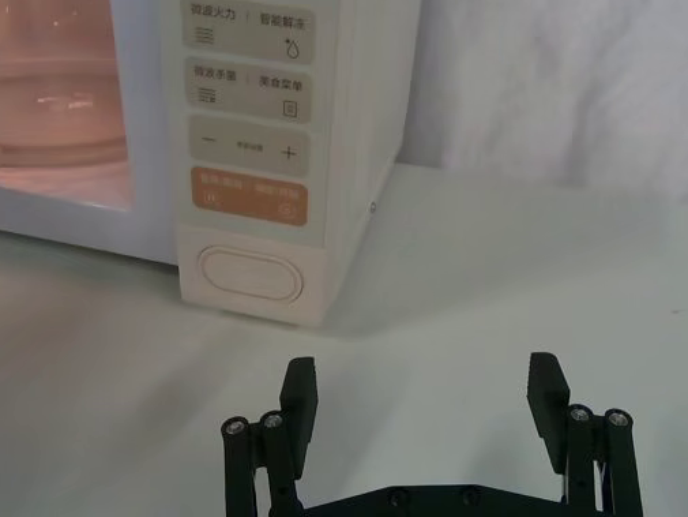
| true length of the pill-shaped button | 0.06 m |
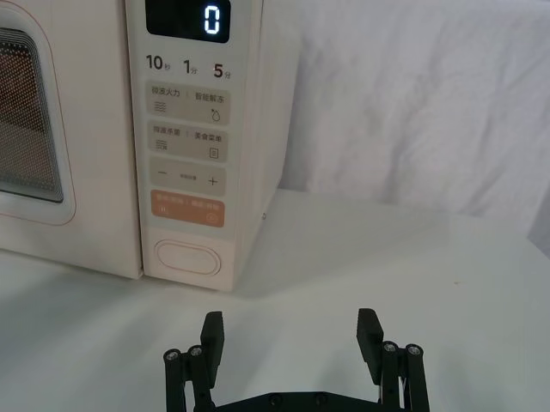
| true length of the orange button at 186,209 | 0.06 m |
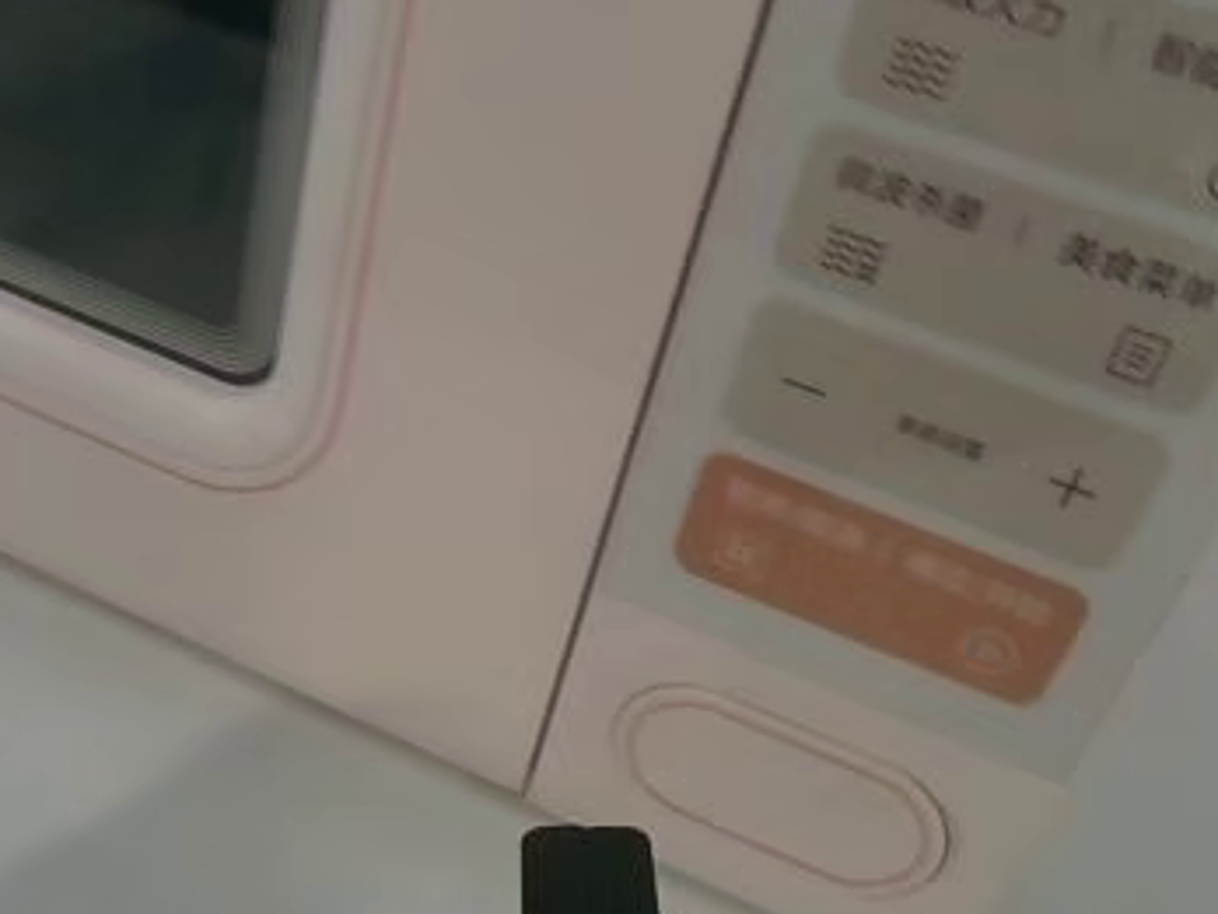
| true length of the button | 0.06 m |
